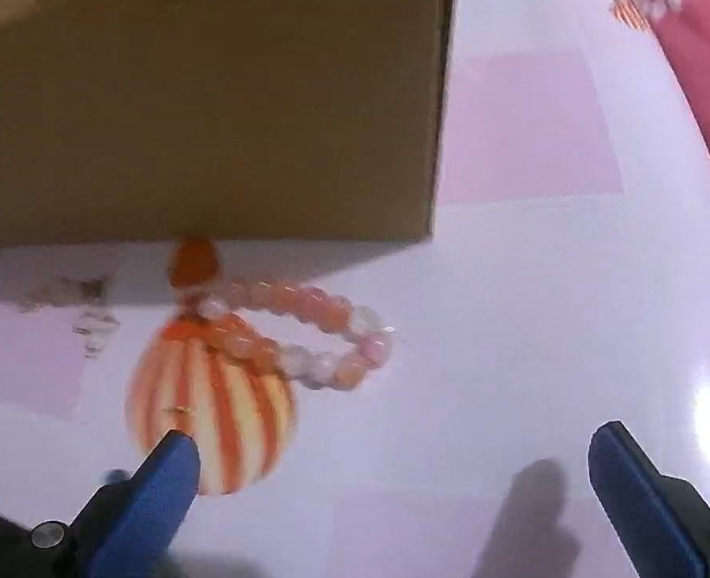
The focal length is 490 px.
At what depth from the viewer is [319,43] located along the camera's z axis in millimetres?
96

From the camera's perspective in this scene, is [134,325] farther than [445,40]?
Yes

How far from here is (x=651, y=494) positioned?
7.4cm

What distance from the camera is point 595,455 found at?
0.103 meters

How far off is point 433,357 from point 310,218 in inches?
2.40

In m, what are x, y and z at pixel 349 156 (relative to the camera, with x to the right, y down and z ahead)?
(-0.002, -0.037, 0.131)

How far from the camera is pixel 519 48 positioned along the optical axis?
20.9cm

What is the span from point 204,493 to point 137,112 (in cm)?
11.3

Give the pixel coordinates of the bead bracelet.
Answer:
[309, 330]

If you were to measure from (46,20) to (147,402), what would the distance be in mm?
121

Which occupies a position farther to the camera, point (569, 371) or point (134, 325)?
point (134, 325)

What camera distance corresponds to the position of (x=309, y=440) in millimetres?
142

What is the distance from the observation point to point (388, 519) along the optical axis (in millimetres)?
129

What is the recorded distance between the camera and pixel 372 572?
0.122m

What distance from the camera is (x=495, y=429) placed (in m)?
0.136

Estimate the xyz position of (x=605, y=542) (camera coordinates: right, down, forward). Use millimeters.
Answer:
(72, 74, 113)

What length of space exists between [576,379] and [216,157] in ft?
0.413

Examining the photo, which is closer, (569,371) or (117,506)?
(117,506)
